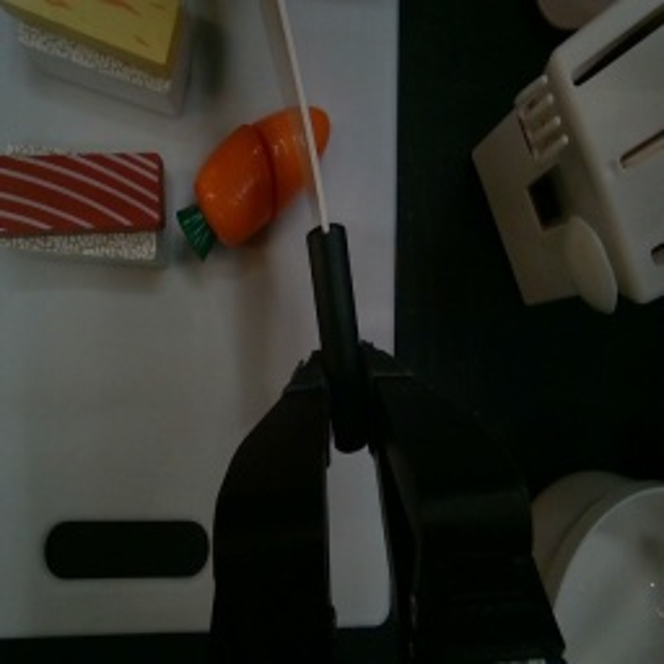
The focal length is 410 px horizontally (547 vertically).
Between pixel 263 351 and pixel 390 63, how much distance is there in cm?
14.7

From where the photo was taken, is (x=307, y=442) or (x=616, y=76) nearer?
(x=307, y=442)

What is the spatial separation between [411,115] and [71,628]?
0.279 metres

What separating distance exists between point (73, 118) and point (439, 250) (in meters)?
0.209

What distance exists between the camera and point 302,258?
0.749 ft

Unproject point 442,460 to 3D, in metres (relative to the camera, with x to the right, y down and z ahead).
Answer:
(0.022, 0.019, 0.080)

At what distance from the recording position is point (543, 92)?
146 millimetres

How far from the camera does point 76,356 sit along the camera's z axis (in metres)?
0.212

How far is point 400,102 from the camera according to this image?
239 millimetres

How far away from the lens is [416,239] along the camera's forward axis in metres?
0.236

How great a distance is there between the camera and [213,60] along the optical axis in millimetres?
227

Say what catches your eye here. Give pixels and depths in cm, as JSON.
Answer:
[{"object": "knife", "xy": [333, 291], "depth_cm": 11.9}, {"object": "white cutting board", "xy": [156, 390], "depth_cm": 21.6}, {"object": "carrot", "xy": [239, 177], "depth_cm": 19.5}]

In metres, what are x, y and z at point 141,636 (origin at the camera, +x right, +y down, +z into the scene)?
(-0.099, 0.119, 0.210)

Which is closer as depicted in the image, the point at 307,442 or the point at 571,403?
the point at 307,442

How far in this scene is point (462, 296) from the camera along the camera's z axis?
23.8 centimetres

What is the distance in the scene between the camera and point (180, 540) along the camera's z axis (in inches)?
8.44

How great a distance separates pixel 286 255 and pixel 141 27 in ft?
0.354

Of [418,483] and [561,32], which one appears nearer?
[418,483]
